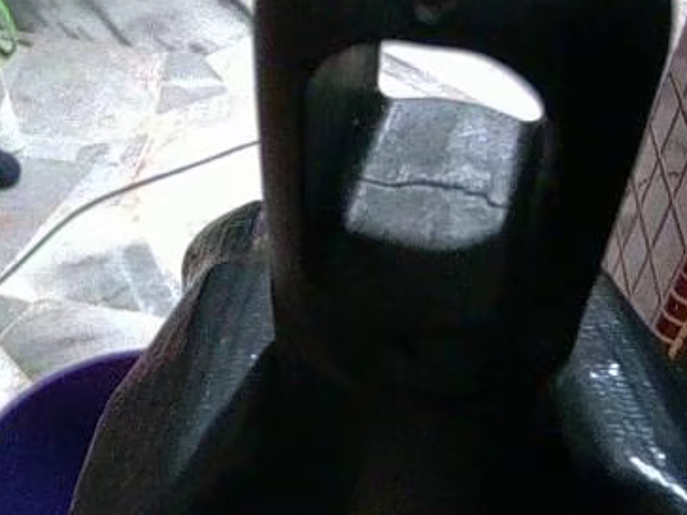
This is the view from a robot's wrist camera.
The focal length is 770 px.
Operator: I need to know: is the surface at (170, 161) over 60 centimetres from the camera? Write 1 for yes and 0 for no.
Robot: 1
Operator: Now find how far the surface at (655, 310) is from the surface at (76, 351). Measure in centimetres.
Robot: 77.7 centimetres
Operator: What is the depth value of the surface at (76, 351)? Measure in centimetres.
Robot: 105.1 centimetres
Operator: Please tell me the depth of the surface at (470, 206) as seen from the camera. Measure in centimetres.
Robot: 6.3 centimetres
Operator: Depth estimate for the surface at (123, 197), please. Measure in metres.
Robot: 1.275 metres
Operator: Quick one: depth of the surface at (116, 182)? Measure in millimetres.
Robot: 1302 millimetres
